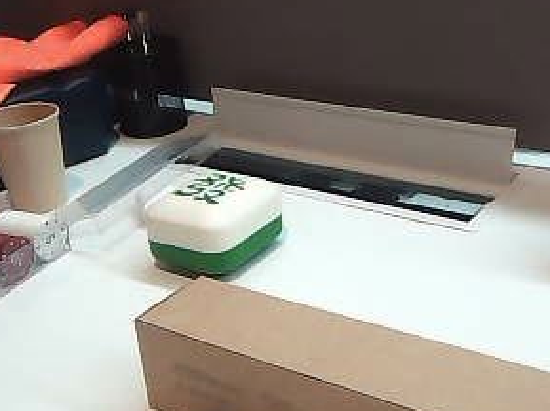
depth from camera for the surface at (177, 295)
roughly 556 mm

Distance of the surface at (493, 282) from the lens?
roughly 662 mm

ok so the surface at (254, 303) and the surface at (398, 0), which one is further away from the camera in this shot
the surface at (398, 0)

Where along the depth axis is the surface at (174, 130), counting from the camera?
roughly 1053 mm

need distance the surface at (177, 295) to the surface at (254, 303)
roughly 53 mm

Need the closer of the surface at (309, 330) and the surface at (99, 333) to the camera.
the surface at (309, 330)

